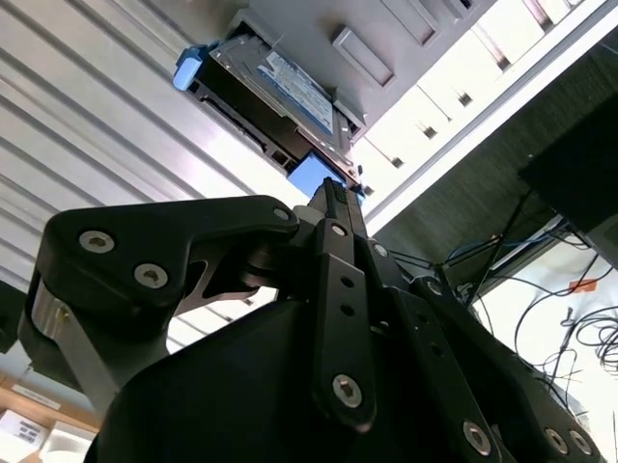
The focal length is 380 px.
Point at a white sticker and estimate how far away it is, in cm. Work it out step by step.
Location: (314, 106)
Endpoints: (267, 58), (332, 118)
Size in pixels = √((332 − 267)² + (118 − 58)²) = 88 px
True size ≈ 5.8 cm
Distance from the camera = focal length × true size ÷ size in pixels = 380 × 5.8 ÷ 88 = 25.0 cm
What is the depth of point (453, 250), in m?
1.409
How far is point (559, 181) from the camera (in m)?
1.077
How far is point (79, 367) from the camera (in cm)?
7.1
